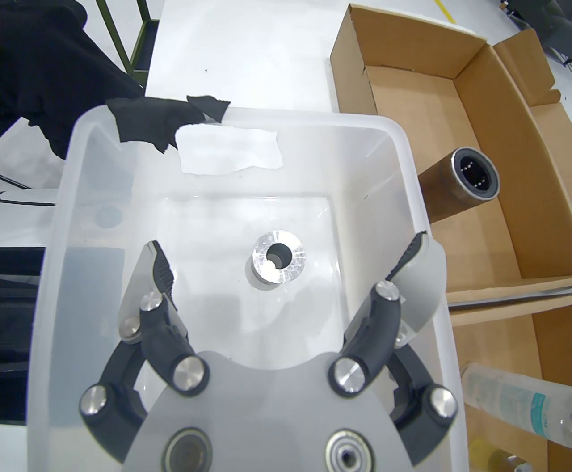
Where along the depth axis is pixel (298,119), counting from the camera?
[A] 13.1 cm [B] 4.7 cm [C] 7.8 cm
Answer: A
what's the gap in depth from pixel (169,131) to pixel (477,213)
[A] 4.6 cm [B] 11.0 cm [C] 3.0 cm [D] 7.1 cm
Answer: B
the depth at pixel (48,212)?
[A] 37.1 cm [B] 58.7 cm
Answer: A
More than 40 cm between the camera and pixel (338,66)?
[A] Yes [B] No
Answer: B
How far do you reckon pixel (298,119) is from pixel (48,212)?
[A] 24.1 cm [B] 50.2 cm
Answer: B
